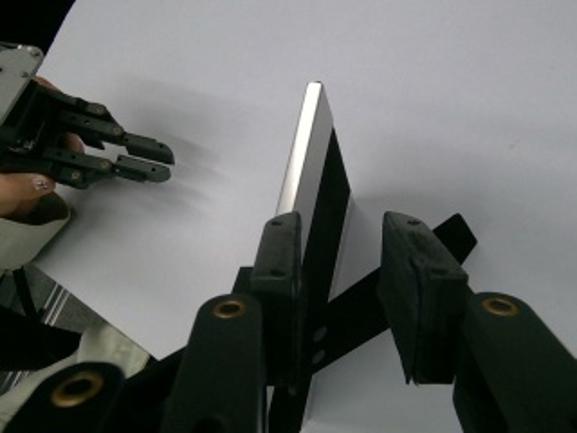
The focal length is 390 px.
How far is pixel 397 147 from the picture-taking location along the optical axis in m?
0.288

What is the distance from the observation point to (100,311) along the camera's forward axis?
0.379 m

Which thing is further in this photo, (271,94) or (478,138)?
(271,94)

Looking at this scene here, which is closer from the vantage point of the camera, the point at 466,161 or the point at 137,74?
the point at 466,161

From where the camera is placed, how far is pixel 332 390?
26.5 centimetres

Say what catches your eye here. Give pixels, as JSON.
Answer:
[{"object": "black stand", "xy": [455, 233]}]

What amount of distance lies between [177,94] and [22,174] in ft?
0.534

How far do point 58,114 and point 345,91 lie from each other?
22.5 centimetres

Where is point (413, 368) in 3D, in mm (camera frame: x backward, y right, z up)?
(-77, 25, -31)

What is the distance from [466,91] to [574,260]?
13.5 centimetres

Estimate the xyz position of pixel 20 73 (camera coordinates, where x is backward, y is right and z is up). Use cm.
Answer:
(-25.6, -17.0, 9.1)

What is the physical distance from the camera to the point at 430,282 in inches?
2.82

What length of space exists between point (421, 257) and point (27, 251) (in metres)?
0.421

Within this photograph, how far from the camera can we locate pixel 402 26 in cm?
31.2

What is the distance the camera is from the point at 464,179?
0.260 m

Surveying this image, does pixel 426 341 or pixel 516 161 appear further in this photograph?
pixel 516 161

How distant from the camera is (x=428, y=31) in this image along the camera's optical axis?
0.986ft

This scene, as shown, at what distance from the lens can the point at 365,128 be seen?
30.4 cm
